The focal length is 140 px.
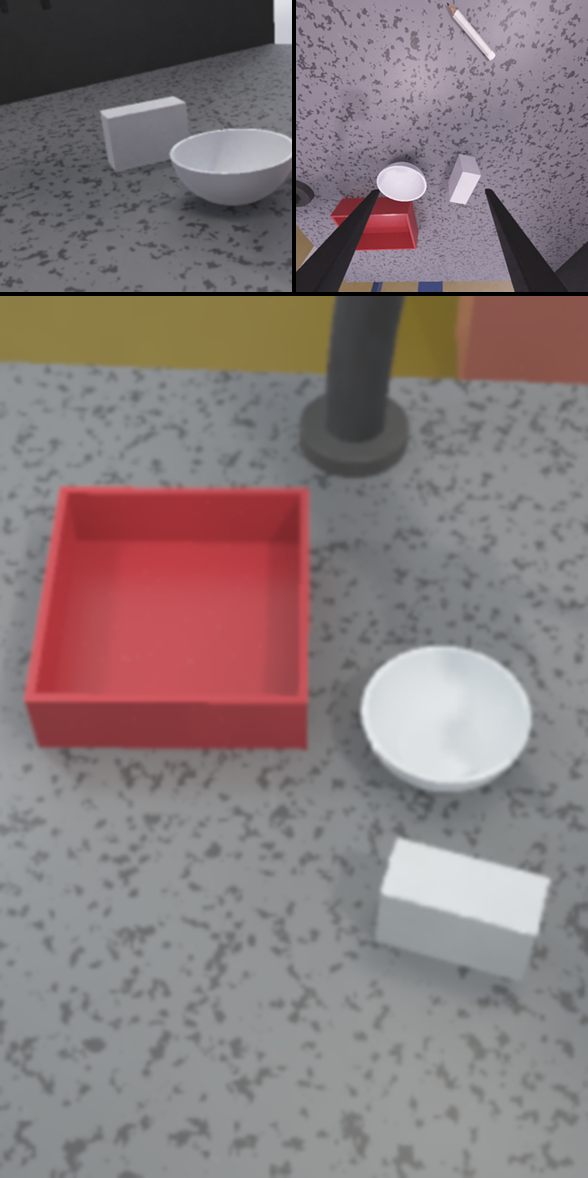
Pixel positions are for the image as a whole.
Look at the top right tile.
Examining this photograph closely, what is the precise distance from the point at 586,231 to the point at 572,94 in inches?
21.61

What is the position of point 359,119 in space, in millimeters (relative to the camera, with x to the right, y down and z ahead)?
(-167, -54, 286)

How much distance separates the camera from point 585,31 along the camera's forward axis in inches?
8.63

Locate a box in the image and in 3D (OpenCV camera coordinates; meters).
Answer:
(463, 179), at (0.044, 0.067, 0.287)

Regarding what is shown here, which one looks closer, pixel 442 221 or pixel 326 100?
pixel 326 100

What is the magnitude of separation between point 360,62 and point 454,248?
0.67 metres

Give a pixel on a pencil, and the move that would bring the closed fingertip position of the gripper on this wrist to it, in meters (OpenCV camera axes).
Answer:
(471, 31), offset (0.053, -0.211, 0.075)

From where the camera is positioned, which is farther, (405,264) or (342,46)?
(405,264)

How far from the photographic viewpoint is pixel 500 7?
0.20 m

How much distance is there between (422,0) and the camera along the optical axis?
0.20 meters

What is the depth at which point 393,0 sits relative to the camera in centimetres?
19.9

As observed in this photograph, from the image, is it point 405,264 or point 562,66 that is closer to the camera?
point 562,66

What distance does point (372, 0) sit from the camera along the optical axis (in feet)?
0.65

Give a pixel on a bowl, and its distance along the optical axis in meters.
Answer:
[402, 181], 0.368 meters

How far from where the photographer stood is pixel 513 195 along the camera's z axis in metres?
0.41

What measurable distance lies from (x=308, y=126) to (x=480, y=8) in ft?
1.23

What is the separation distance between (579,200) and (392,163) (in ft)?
1.81

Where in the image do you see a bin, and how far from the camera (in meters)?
(383, 226), 0.476 meters

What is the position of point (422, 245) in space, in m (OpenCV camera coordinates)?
(-0.074, 0.384, 0.549)

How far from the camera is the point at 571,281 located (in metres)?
0.61

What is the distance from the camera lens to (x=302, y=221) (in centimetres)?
46.0
